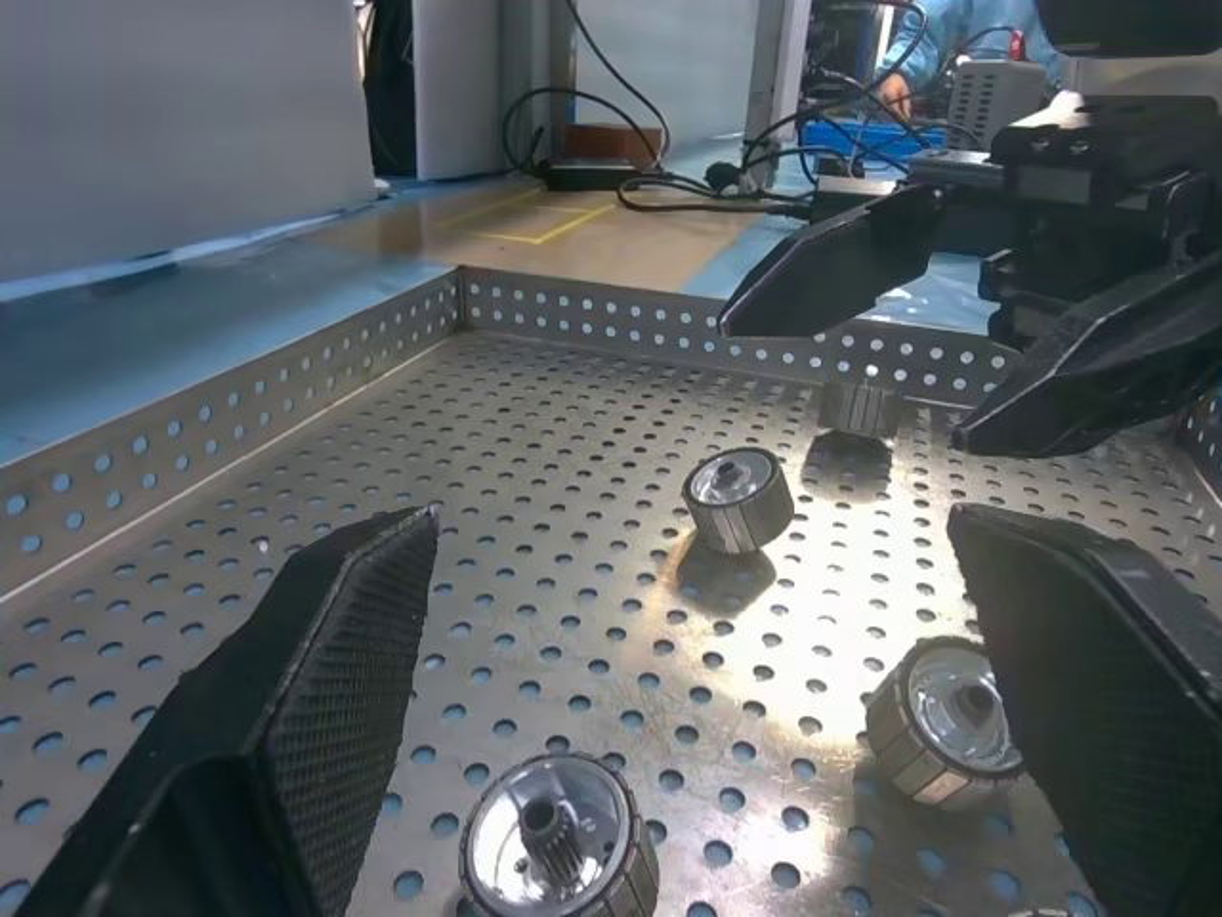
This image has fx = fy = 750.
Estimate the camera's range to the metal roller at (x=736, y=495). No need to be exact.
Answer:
About 10in
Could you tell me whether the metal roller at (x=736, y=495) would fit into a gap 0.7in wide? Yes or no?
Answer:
No
